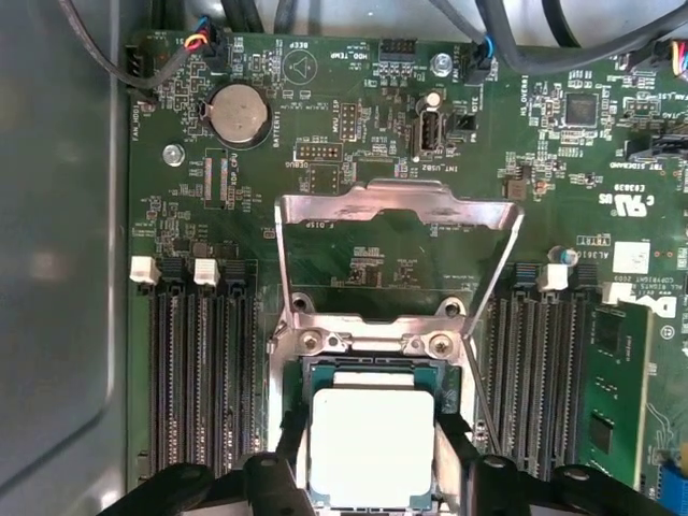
Which of these is closer to the viewer: point (137, 413) or point (82, 443)?
Point (82, 443).

What distance separates the dark motherboard socket at (305, 367) from the camera?
Approximately 6.1 in.

How far apart are the dark motherboard socket at (305, 367) and the cpu at (371, 449) in real space, point to point?
Approximately 1.4 in.

